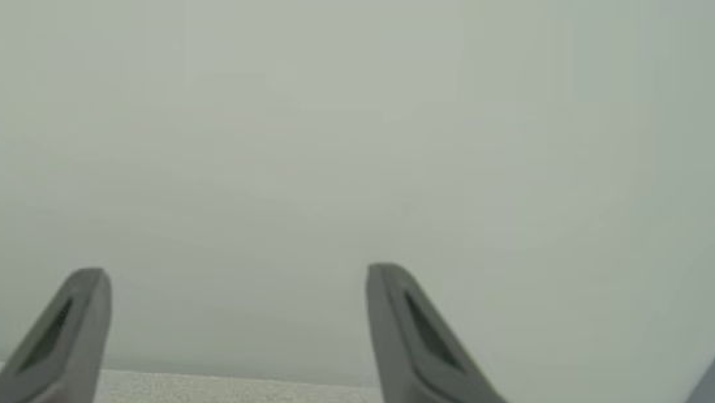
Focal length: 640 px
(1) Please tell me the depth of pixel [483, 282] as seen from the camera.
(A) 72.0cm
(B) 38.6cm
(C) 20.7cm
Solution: A
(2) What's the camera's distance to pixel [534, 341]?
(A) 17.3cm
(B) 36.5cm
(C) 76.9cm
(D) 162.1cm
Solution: C
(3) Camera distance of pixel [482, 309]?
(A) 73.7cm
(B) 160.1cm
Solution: A
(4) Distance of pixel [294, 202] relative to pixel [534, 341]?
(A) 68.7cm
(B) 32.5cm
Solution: B
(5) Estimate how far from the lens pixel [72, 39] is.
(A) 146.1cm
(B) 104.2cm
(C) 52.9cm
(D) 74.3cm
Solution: C
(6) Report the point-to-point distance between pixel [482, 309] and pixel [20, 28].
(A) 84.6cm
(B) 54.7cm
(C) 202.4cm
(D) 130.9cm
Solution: B
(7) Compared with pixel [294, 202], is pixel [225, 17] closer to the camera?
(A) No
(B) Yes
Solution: B
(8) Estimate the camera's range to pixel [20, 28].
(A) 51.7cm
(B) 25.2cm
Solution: A
